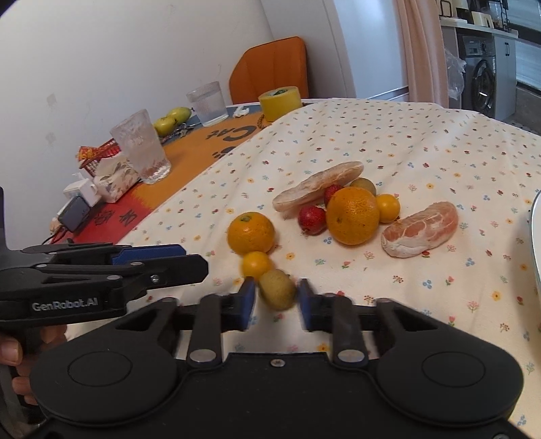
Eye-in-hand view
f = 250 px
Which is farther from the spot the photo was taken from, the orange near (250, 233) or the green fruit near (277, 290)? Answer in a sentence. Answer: My answer is the orange.
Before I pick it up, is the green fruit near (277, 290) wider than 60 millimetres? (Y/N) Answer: N
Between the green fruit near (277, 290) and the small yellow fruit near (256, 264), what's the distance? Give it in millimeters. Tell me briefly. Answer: Looks like 31 millimetres.
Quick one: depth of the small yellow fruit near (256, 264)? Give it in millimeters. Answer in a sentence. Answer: I'd estimate 179 millimetres.
